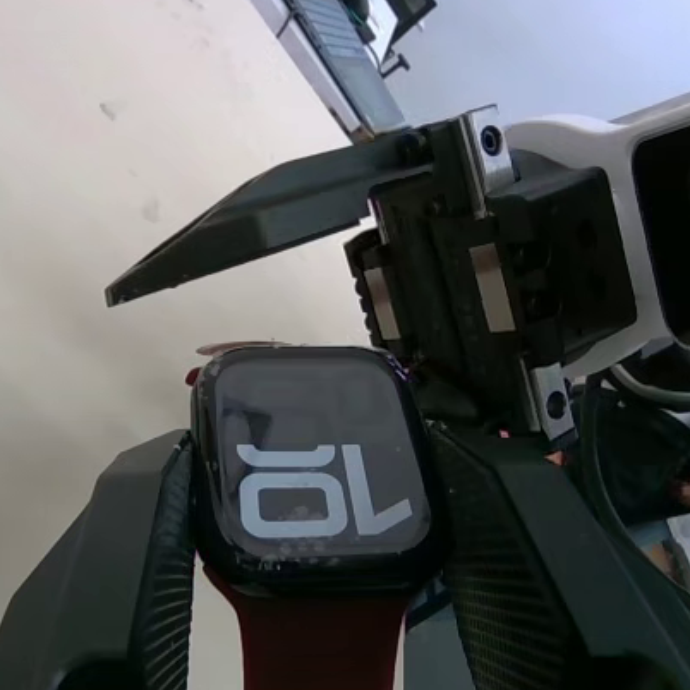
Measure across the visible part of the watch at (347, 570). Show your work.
True size ≈ 2.9 cm
Endpoints: (206, 570), (438, 570)
Size in pixels = 438 − 206 = 232 px
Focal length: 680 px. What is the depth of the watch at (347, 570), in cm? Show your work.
Distance from the camera = focal length × true size / size in pixels = 680 × 2.9 / 232 = 8.5 cm
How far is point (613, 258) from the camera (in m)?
0.136
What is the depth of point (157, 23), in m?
0.371
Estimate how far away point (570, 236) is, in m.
0.132
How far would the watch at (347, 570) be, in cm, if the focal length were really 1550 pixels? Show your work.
Distance from the camera = focal length × true size / size in pixels = 1550 × 2.9 / 232 = 19.4 cm
